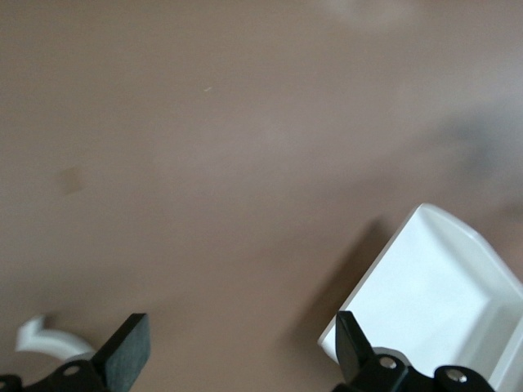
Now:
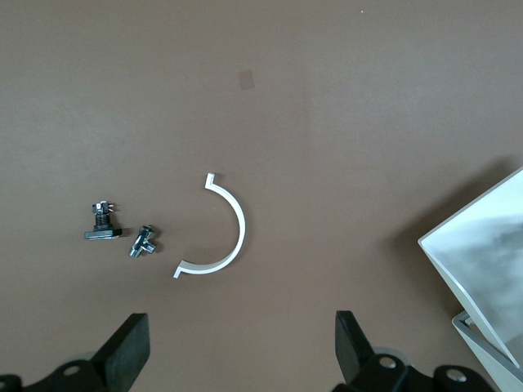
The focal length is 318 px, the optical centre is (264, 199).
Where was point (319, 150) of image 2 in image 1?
[186, 252]
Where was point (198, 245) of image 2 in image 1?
out of view
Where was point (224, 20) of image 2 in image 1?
[24, 106]
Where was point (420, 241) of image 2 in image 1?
[320, 342]
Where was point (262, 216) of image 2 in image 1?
hidden
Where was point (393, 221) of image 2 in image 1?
[287, 313]
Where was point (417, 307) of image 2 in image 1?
out of view
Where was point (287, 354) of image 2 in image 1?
out of view
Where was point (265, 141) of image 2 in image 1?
[111, 255]
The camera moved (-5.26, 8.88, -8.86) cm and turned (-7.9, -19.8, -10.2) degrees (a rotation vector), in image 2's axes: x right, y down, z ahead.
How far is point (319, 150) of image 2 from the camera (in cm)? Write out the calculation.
Same point in image 1: (186, 252)
Lens distortion: small
With the camera's turn undone = (186, 252) rotated by (7.9, 19.8, 10.2) degrees = (293, 202)
Shift in y = 202 - 150 = 52 px
Pixels from centre = 202 - 199 = 3 px
Depth = (focal length × move down - pixels from centre × move ahead) / shift = (318 × 8.88 - 3 × (-8.86)) / 52 = (2823.84 - (-26.58)) / 52 = 2850.42 / 52 = 54.8 cm
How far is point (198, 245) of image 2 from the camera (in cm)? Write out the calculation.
Same point in image 1: out of view, so can't triangulate
Depth ≈ 56.7 cm
